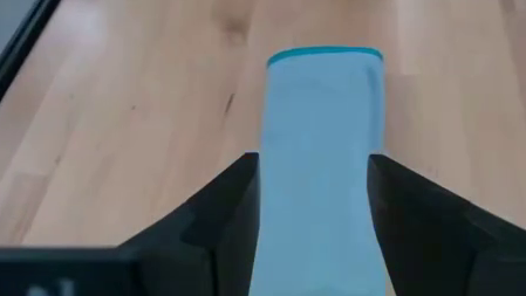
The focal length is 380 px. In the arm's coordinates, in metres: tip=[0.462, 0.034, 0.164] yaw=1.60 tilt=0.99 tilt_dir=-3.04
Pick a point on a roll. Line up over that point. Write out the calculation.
Roll: pixel (320, 142)
Spot straight below the gripper: (318, 286)
Offset right in the picture ≈ 0.008 m
Offset up in the picture ≈ 0.096 m
Picture right, in the arm's axes = (cos(yaw), sin(yaw)) = (cos(1.60), sin(1.60)) = (-0.029, 1.000)
Picture up, in the arm's axes = (-sin(yaw), cos(yaw)) = (-1.000, -0.029)
Move = offset right × picture right + offset up × picture up = 0.008 × (-0.029, 1.000) + 0.096 × (-1.000, -0.029) = (-0.096, 0.005) m
New position = tip + move = (0.462, 0.034) + (-0.096, 0.005) = (0.366, 0.039) m
Length of the move = √((-0.096)² + 0.005²) = 0.096 m
Lined up to begin with (within 0.02 m)? 0.096 ≥ 0.02, so no
